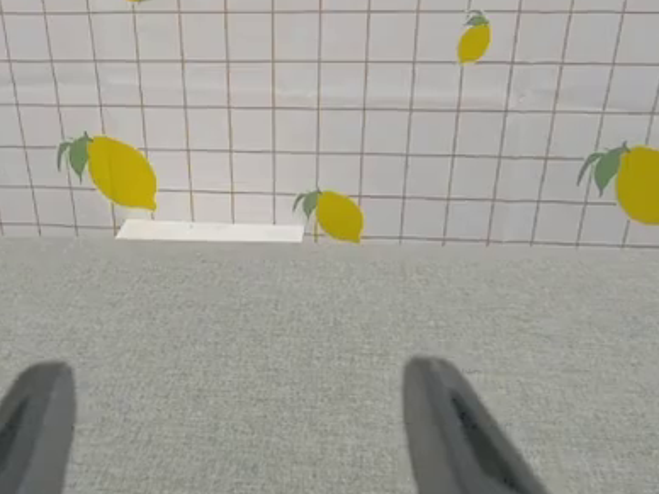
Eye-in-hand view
1. In this picture, how far from the camera is the spot at pixel (383, 292)?
A: 1.088 m
B: 0.405 m
C: 0.664 m
D: 0.248 m
B
2. distance camera the spot at pixel (221, 126)
A: 1.550 m
B: 0.952 m
B
3. What is the direct line distance between the spot at pixel (383, 292) and the spot at pixel (279, 488)?
A: 0.149 m
B: 0.098 m
A
4. How far is the spot at pixel (167, 292) from the spot at pixel (316, 9)?
A: 0.398 m
B: 0.565 m
C: 0.802 m
D: 1.138 m
B
5. Checking: how far is the spot at pixel (316, 9) from my camera right now?
A: 0.894 m
B: 1.356 m
C: 2.056 m
D: 3.117 m
A
